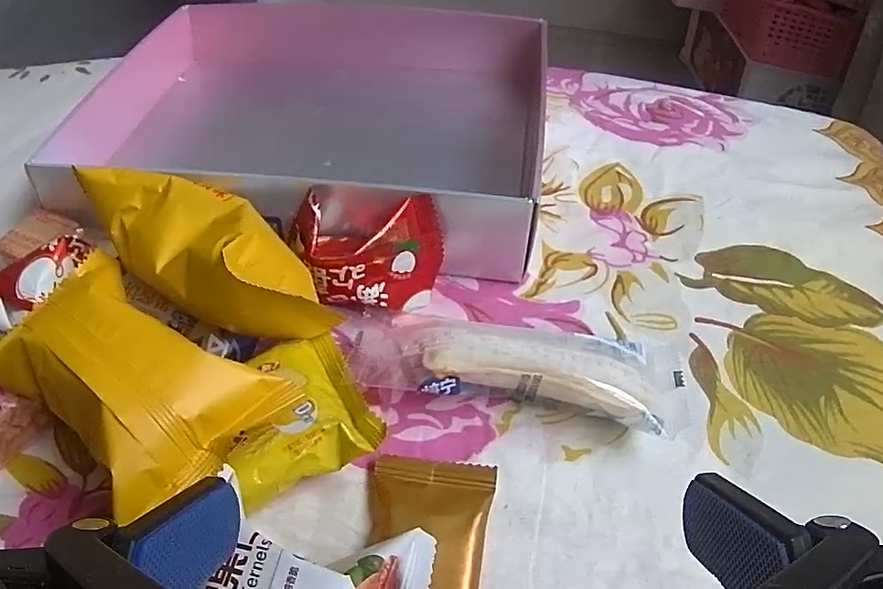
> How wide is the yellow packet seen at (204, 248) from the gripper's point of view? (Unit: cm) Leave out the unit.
4.4
